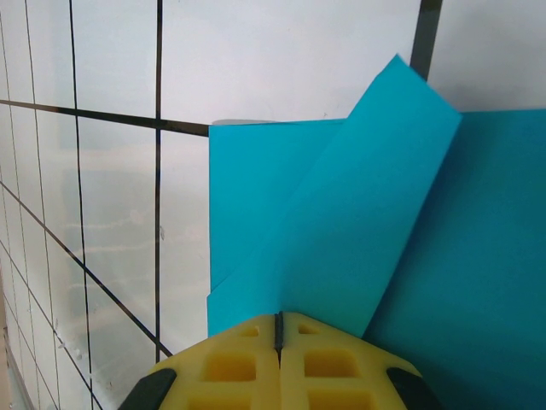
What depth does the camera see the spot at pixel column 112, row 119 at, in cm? 16.3 centimetres
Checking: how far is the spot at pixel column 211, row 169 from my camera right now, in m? 0.109 metres
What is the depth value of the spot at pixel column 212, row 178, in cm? 10.9 centimetres
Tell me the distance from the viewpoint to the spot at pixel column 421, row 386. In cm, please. 5.7 centimetres
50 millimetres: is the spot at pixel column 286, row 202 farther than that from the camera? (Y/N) Y
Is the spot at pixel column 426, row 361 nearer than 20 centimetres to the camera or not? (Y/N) Y
